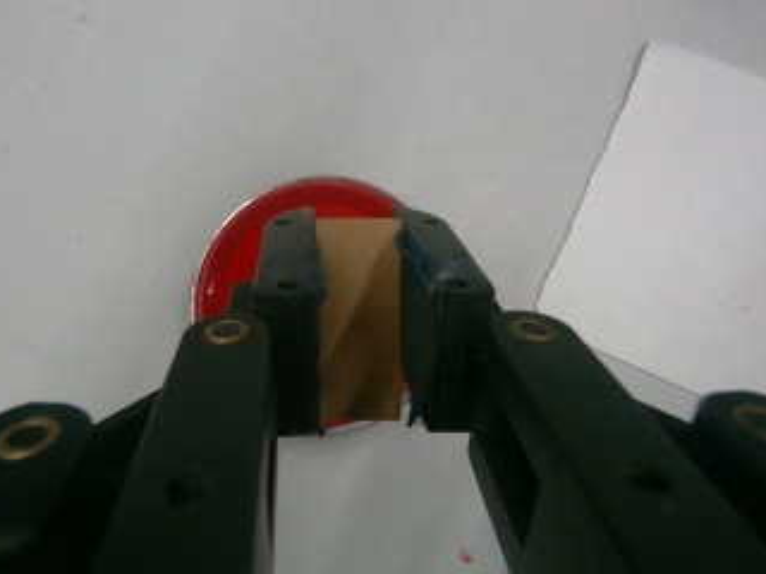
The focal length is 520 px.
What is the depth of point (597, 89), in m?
0.174
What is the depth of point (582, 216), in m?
0.166
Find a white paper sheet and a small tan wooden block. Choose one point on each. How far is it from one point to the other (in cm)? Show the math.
White paper sheet: at (690, 283), depth ≈ 15.9 cm
Small tan wooden block: at (357, 312), depth ≈ 9.5 cm
Offset in the image plane ≈ 10.8 cm
Depth offset = 15.9 − 9.5 = 6.4 cm
Total distance = √(offset in the image plane² + depth offset²) = √(10.8² + 6.4²) = 12.6 cm
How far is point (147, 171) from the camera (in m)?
0.185
